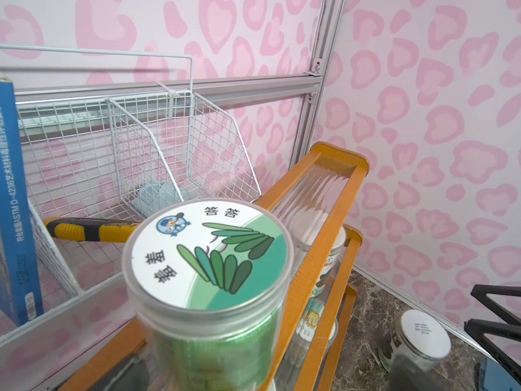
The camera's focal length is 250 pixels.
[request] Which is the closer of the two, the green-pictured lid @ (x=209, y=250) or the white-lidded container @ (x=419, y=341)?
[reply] the green-pictured lid
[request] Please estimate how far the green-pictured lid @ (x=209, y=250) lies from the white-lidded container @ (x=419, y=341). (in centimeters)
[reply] approx. 45.4 centimeters
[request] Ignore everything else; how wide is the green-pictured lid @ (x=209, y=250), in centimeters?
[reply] approx. 7.3 centimeters
